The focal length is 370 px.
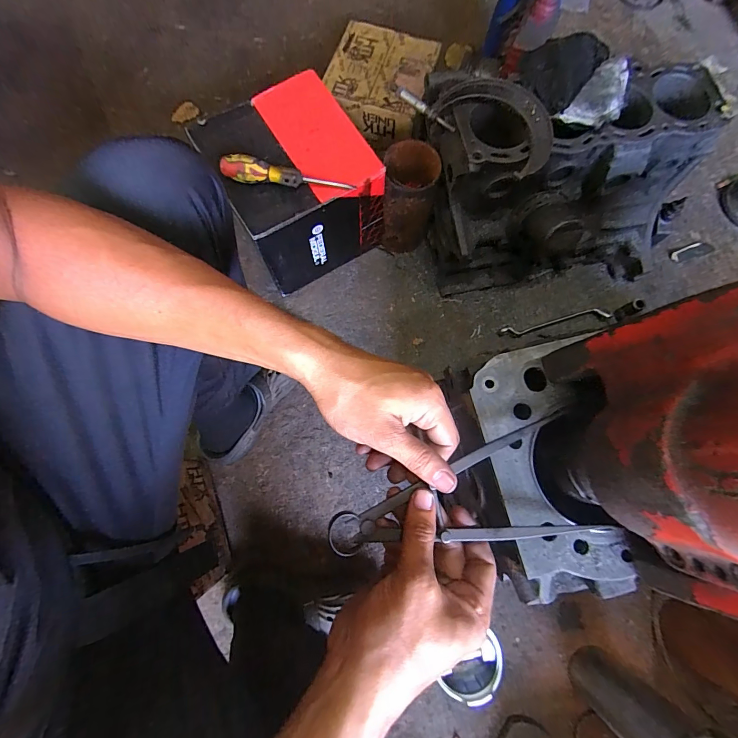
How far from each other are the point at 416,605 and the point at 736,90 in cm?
131.7

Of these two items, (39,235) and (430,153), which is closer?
(39,235)

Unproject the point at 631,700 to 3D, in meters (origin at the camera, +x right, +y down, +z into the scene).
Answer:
(0.348, 0.440, 0.493)

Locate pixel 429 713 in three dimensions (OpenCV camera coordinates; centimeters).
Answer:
(9.6, 54.8, 59.0)

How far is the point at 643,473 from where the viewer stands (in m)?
0.190

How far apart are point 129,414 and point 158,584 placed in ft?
0.507

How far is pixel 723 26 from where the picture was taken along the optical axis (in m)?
0.903

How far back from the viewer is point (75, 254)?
236 mm

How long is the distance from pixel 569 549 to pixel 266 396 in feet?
1.545

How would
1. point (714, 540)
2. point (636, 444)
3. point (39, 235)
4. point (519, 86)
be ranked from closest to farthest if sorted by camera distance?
point (714, 540)
point (636, 444)
point (39, 235)
point (519, 86)

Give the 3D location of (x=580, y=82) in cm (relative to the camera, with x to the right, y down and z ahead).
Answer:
(29.1, -39.4, 51.1)

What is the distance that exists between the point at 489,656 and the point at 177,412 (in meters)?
0.545

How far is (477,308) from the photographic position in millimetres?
748

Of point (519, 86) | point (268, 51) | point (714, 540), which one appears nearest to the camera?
point (714, 540)

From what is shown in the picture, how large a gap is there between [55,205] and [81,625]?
0.299 metres

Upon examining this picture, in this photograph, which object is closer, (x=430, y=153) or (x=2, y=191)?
(x=2, y=191)

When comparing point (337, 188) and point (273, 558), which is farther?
point (273, 558)

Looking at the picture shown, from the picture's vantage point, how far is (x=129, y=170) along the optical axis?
29.8 cm

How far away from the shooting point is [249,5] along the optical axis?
0.911 m

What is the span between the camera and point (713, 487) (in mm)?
160

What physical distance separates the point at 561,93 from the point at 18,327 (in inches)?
27.03

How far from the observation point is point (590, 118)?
0.509 metres

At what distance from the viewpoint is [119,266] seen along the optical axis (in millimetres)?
243
